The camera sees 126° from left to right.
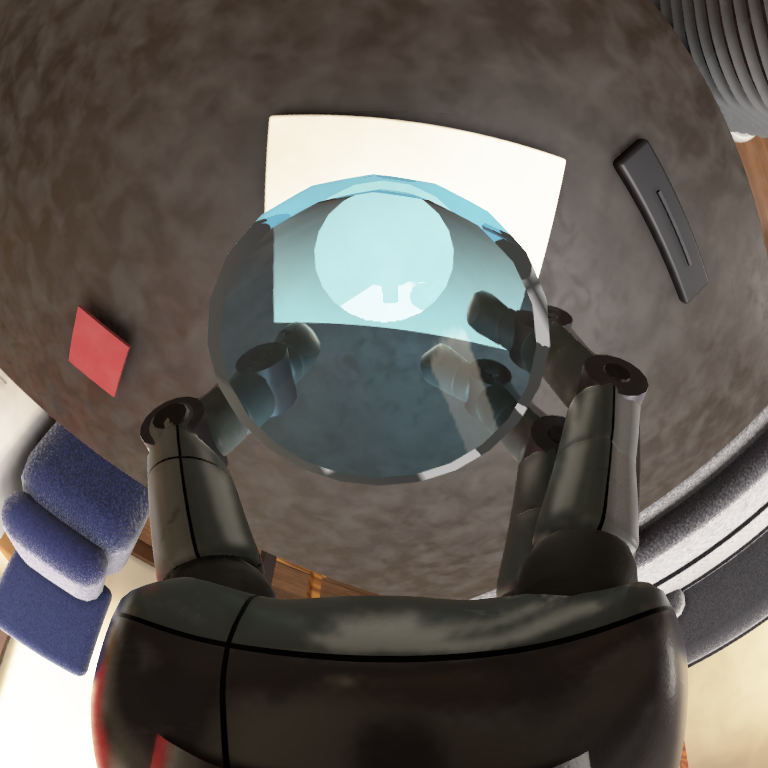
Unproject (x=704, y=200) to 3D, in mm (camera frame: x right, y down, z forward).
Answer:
(363, -208, 233)

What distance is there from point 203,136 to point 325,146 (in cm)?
12.2

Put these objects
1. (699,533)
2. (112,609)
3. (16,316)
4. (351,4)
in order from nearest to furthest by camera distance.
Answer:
(351,4) → (16,316) → (699,533) → (112,609)

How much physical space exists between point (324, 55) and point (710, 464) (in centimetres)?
124.5

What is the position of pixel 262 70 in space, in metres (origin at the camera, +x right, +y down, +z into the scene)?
(-0.103, -0.267, 0.198)

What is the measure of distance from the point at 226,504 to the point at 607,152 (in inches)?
14.98

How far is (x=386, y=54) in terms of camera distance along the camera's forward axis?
194mm

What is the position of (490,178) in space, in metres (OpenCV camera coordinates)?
(0.087, -0.167, 0.240)

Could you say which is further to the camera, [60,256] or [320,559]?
[320,559]

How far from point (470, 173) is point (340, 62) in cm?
14.8

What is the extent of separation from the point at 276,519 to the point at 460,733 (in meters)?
0.599

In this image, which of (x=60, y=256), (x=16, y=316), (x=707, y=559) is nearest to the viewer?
(x=60, y=256)

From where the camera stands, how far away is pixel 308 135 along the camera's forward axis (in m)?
0.222

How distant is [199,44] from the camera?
0.172 m

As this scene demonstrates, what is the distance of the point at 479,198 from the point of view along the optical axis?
251 mm

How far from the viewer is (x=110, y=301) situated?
318 millimetres

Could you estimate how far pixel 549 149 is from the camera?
0.236 meters

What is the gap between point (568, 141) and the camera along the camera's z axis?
0.229 meters

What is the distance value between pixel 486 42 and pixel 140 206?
1.176ft

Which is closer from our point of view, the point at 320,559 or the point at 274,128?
the point at 274,128

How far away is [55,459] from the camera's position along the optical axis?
29.02 inches

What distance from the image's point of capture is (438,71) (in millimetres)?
202

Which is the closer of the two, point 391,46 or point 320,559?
point 391,46
